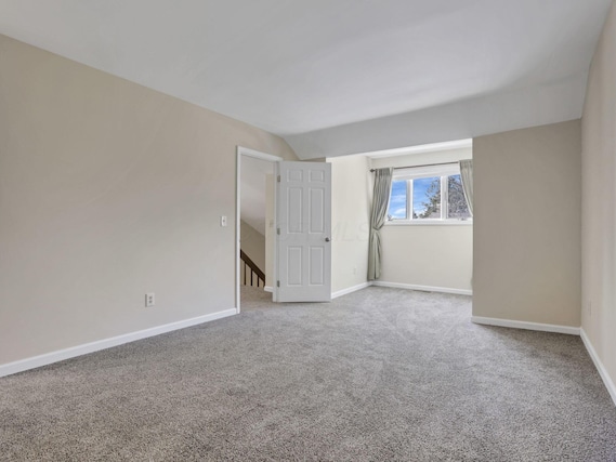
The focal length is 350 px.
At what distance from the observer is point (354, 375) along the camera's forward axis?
253 centimetres

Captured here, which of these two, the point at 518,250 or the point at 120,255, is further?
the point at 518,250

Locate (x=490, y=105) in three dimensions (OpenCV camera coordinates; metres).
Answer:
(1.90, -1.31, 3.66)

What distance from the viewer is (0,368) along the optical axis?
8.06 feet

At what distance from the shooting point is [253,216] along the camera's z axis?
23.8ft

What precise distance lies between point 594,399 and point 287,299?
354 centimetres

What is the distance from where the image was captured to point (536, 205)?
375 cm

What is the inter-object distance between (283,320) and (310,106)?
247 cm

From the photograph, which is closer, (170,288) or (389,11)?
(389,11)

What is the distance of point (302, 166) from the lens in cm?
510

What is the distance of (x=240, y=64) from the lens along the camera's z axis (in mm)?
2936

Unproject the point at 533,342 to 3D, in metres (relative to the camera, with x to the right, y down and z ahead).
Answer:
(2.13, 1.06, 3.34)

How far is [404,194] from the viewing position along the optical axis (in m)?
6.64

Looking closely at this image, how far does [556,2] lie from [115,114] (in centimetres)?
341

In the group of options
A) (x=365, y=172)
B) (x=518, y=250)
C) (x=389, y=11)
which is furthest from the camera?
(x=365, y=172)

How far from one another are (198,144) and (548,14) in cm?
323

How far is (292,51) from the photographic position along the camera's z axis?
8.86 ft

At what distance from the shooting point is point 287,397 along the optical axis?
219 cm

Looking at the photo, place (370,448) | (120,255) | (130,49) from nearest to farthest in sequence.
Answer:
(370,448)
(130,49)
(120,255)

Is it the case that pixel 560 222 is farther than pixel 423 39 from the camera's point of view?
Yes

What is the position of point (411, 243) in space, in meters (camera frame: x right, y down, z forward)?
(1.90, 0.24, 6.41)

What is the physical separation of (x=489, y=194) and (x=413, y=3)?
2545mm

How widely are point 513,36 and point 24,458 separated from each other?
378 cm
